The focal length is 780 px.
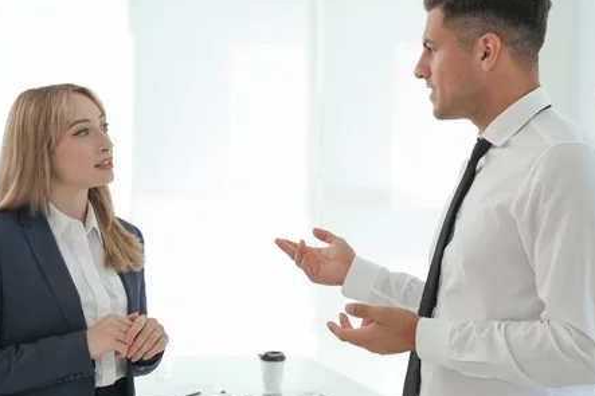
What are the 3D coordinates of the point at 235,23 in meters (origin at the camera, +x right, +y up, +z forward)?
(-0.38, 1.07, 4.83)

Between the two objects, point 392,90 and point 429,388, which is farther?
point 392,90

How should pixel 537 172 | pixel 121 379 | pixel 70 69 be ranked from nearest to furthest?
pixel 537 172, pixel 121 379, pixel 70 69

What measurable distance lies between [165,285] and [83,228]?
2.66 meters

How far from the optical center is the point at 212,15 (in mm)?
4791

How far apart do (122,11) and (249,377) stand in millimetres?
2641

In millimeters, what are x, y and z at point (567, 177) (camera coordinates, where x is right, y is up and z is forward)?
(469, 35, 1369)

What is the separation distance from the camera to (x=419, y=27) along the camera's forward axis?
5.03 meters

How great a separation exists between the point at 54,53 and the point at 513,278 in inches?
148

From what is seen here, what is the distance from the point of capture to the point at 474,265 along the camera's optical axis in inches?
58.0

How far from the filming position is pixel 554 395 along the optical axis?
1.48m

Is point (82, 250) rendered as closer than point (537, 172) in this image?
No

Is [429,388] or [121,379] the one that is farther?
[121,379]

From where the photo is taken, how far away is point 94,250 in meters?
2.16

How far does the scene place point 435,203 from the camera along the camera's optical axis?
16.7 feet

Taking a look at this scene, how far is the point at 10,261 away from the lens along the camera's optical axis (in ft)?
6.23

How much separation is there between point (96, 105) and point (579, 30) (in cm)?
345

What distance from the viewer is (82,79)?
15.1ft

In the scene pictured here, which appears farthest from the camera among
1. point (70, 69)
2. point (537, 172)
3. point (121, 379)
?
point (70, 69)

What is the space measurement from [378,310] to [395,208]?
3.56 metres

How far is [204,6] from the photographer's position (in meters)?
4.78

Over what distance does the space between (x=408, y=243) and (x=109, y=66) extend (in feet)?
7.10

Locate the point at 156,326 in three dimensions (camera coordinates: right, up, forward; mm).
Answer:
(-366, -335, 2020)
